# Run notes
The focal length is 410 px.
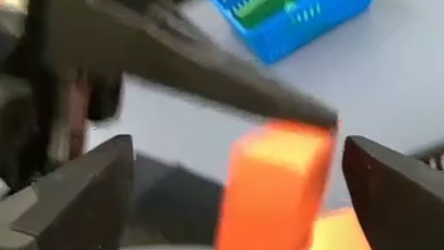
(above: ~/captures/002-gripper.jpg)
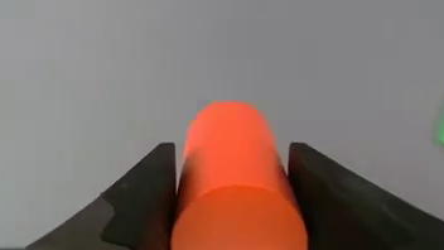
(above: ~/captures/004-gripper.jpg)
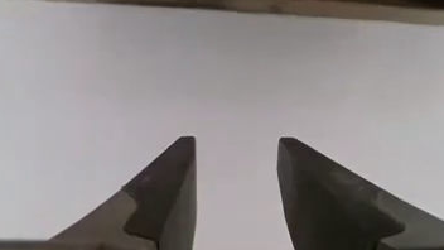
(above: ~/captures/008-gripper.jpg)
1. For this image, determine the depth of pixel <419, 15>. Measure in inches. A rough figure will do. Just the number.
5
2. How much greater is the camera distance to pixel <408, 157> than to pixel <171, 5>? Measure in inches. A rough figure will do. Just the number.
3
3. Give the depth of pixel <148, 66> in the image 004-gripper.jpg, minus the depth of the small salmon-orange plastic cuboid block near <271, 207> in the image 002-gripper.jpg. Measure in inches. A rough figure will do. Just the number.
5
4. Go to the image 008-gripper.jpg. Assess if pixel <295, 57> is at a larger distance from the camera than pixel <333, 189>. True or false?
true
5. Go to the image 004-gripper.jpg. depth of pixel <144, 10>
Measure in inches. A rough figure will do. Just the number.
8
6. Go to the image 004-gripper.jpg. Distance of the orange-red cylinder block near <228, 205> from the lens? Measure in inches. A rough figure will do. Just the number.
3
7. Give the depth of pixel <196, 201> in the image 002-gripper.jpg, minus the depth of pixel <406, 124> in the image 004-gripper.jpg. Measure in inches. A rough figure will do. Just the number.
-3
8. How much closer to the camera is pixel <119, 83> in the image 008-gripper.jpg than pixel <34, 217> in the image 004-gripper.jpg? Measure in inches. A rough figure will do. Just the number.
3
